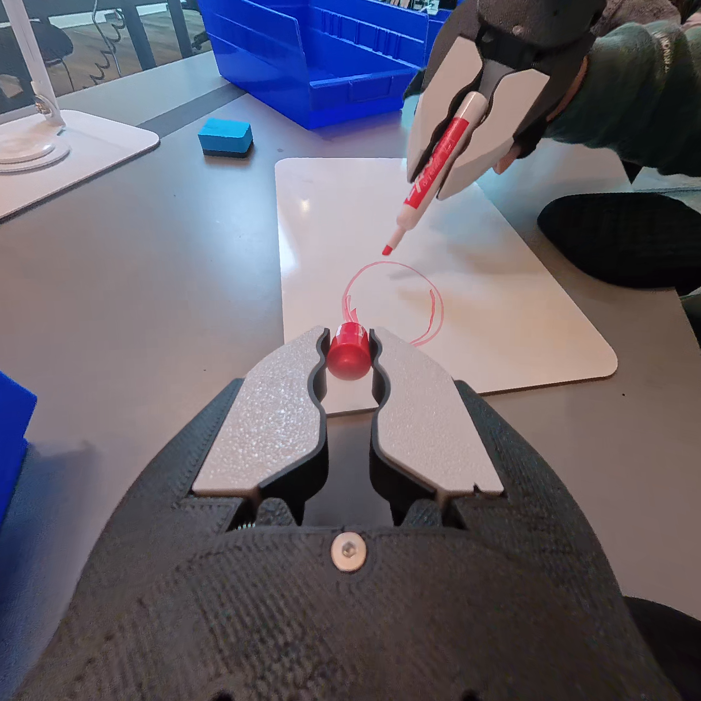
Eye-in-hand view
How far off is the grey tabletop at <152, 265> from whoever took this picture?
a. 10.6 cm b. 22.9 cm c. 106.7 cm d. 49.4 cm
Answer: b
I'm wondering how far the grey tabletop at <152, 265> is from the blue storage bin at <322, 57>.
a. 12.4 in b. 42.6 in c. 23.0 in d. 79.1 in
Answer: c
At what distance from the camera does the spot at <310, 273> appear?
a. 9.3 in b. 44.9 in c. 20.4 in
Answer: a
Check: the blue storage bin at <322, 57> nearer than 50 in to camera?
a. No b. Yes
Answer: b
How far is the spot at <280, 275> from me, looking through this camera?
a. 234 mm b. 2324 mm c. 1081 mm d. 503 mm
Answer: a
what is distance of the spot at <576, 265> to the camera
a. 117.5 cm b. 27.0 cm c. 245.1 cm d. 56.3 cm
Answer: b
